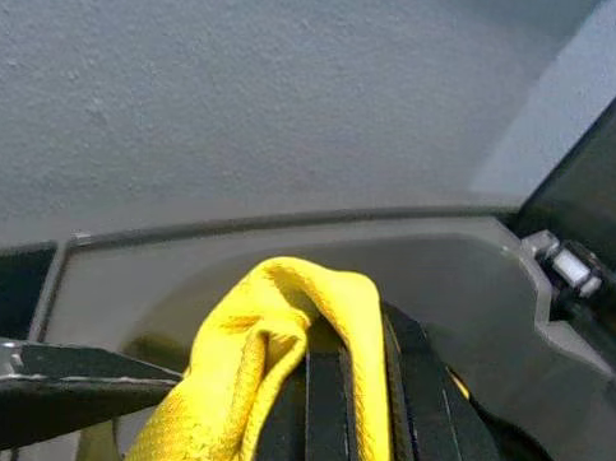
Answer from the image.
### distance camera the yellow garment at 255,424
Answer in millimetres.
79 millimetres.

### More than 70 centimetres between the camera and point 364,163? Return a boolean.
False

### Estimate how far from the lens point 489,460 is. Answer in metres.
0.067 metres.

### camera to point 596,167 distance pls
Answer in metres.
0.287 metres.

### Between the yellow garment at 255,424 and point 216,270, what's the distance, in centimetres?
11.7 centimetres.

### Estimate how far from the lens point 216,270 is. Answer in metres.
0.192 metres.

